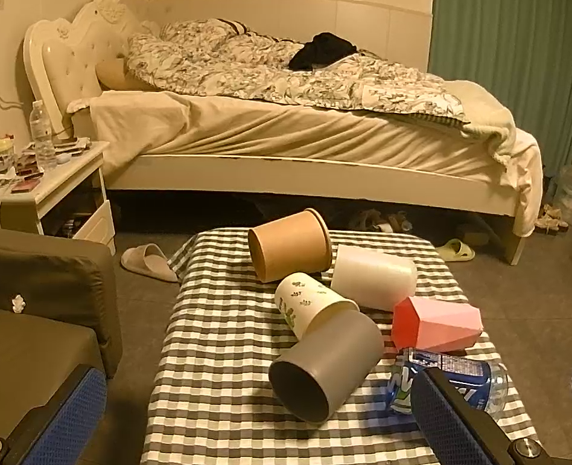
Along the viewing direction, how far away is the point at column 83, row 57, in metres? 1.319 metres
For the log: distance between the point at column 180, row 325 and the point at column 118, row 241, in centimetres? 119.4 centimetres
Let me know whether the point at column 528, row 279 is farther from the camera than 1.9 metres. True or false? false
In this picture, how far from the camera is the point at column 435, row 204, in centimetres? 139.8 centimetres
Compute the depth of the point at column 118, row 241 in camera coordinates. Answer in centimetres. 144.6 centimetres
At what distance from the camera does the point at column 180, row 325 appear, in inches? 15.9 inches
